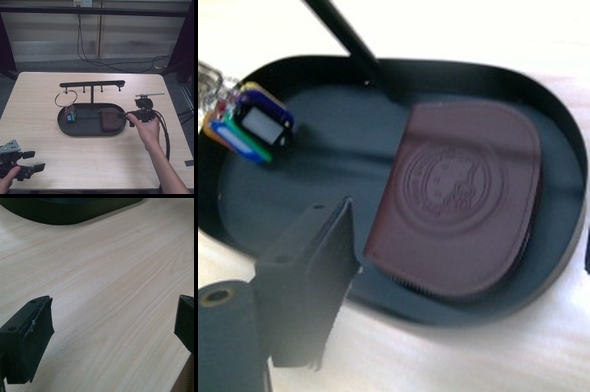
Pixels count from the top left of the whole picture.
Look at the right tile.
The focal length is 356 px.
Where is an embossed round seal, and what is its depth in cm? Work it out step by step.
Pixel: (458, 203)
Endpoints: (396, 188), (502, 188)
Apparent size = 502 − 396 = 106 px
Physical size ≈ 5.9 cm
Distance from the camera = focal length × physical size ÷ apparent size = 356 × 5.9 ÷ 106 = 19.8 cm
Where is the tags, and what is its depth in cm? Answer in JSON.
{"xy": [247, 123], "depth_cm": 24.6}
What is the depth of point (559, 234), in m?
0.188
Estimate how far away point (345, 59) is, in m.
0.262
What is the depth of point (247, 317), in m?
0.059
